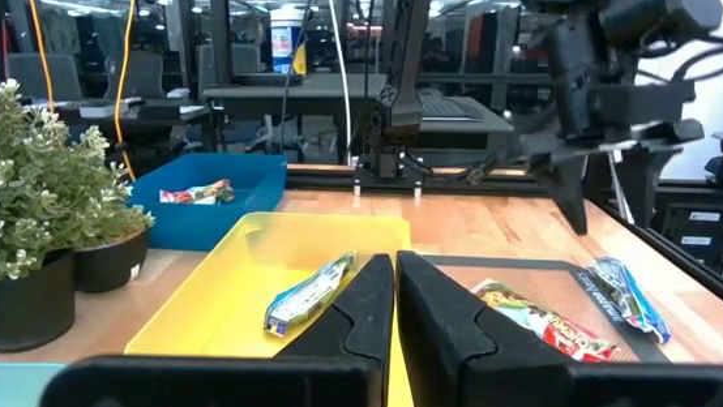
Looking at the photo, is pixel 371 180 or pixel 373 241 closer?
pixel 373 241

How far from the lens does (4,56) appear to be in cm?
334.0

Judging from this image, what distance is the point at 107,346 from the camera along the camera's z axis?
0.374m

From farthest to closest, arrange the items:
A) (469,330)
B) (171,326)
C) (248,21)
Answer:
(248,21) > (171,326) > (469,330)

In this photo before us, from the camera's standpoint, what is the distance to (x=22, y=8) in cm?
337.2

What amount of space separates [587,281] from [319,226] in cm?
31.0

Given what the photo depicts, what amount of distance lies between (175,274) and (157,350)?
214 millimetres

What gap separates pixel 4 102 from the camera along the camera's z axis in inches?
11.97

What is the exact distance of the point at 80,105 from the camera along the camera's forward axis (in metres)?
2.143

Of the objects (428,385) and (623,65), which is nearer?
(428,385)

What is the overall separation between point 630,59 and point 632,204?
13.5 centimetres

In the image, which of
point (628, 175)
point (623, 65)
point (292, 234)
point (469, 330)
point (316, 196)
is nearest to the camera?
point (469, 330)

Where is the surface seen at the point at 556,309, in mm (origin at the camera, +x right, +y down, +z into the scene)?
(195, 107, 432)

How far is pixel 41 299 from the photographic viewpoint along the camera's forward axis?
348 millimetres

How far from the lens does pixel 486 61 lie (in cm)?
289.9

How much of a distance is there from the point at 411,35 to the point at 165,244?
1.540 ft

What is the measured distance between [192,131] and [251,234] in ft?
6.567

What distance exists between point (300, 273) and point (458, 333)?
43.5 cm

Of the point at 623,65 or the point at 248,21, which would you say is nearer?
the point at 623,65

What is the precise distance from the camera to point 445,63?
2918 mm

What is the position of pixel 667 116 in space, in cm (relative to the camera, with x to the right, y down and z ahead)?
(26.3, -7.5, 37.0)

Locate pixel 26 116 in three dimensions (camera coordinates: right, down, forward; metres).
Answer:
(-0.269, -0.070, 0.323)

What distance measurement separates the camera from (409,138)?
0.745 metres
